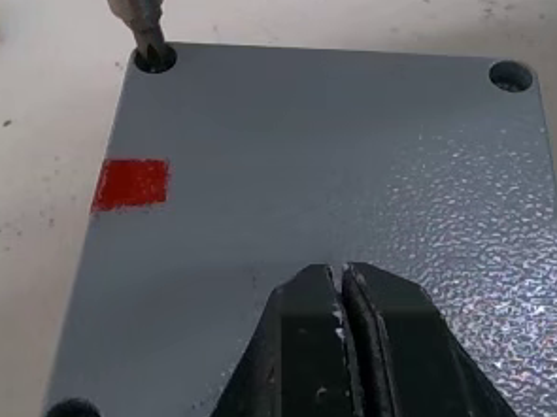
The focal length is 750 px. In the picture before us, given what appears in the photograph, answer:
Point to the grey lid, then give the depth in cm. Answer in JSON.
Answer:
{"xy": [340, 193], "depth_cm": 11.3}

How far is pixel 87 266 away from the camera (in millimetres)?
106

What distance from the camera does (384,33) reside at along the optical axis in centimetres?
21.9

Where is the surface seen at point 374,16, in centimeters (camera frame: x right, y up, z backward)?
(2.8, 5.7, -22.3)

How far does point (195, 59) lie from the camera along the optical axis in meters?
0.131

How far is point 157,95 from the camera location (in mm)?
126

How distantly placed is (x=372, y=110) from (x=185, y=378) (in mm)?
54

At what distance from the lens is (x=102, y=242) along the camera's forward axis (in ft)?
0.356

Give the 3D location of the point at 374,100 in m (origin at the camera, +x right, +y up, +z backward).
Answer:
(0.016, 0.018, -0.124)

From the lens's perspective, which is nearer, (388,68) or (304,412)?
(304,412)

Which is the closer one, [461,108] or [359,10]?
[461,108]

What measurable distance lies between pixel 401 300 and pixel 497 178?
0.037 metres

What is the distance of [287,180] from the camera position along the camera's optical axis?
11.4 cm

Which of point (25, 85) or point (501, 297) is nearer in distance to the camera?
point (501, 297)

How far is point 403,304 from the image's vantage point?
8.6cm

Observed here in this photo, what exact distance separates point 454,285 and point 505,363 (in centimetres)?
1.3

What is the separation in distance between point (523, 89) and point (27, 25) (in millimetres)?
150

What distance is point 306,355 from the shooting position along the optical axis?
7.6 cm
